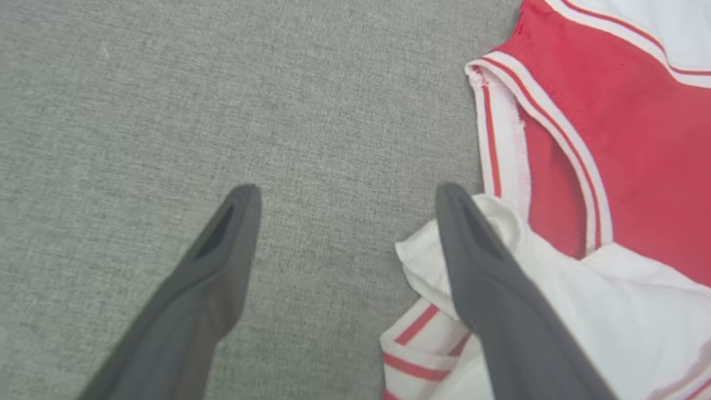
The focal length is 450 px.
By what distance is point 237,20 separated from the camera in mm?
207

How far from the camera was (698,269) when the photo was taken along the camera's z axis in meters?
0.206

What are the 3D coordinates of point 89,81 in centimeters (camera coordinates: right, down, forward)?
(-10.8, -4.9, 18.0)

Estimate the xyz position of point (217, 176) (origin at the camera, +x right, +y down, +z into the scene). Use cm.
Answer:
(-5.4, -1.0, 17.6)

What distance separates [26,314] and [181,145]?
0.249ft

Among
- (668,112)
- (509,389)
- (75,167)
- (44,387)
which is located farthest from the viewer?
(668,112)

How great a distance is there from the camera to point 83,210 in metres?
0.162

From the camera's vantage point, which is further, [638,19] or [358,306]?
[638,19]

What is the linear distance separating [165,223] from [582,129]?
0.192m

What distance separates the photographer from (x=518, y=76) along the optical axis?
0.713ft

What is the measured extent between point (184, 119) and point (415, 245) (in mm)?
106

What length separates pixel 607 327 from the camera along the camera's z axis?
15.9 centimetres

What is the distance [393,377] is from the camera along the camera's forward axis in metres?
0.163

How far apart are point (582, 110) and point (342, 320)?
6.18 inches

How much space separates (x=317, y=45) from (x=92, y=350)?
153mm

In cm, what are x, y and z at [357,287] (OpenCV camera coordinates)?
(0.1, 3.3, 17.2)

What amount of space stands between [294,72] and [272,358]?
0.120 metres

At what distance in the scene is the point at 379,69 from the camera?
0.702 feet

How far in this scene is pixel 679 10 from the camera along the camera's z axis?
0.906ft

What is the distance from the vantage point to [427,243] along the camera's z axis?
176 mm

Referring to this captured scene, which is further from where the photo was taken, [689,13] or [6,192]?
[689,13]

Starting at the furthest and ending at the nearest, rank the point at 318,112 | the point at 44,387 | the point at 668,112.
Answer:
the point at 668,112
the point at 318,112
the point at 44,387

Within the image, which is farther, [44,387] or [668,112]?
[668,112]
